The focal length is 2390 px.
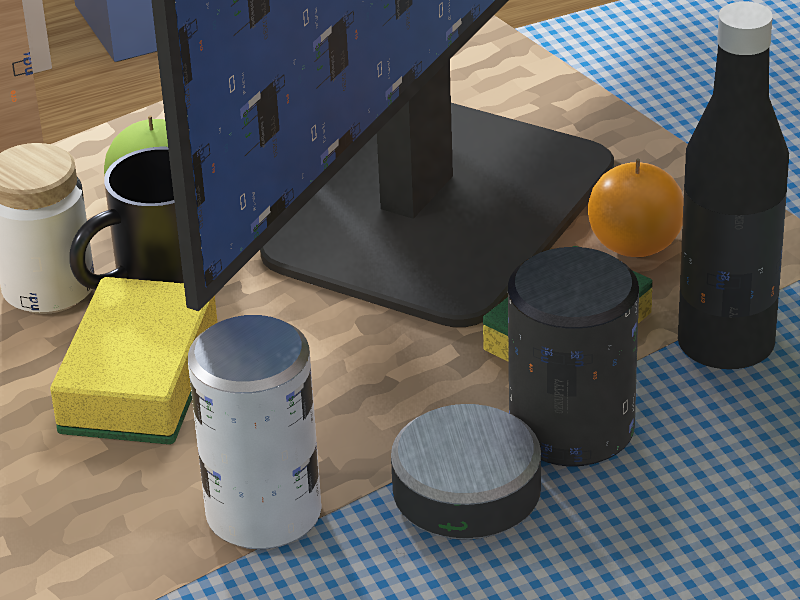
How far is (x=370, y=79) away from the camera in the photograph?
1440mm

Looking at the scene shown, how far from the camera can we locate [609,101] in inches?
66.80

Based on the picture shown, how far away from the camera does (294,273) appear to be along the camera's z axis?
1.537 meters

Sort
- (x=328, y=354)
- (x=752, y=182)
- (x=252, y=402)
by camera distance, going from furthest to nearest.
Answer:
(x=328, y=354) → (x=752, y=182) → (x=252, y=402)

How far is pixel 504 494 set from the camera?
4.345 ft

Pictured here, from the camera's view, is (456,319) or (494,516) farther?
(456,319)

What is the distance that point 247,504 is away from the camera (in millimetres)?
1316

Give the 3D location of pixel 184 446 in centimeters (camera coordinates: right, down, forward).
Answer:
(-12.8, 8.7, 141.5)

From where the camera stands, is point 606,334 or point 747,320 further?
point 747,320

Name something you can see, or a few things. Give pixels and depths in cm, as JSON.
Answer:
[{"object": "can", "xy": [574, 353], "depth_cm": 133.2}, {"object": "bottle", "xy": [734, 204], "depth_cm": 138.0}]

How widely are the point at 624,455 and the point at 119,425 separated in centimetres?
29.8

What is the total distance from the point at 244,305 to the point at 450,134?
0.614ft

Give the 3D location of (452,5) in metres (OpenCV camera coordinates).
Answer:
(0.033, -0.187, 1.513)

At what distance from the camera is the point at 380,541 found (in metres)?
1.344

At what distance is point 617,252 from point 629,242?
0.059 ft

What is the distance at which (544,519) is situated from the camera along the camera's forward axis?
4.442ft

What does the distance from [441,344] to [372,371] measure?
0.162ft

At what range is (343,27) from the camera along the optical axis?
139.0cm
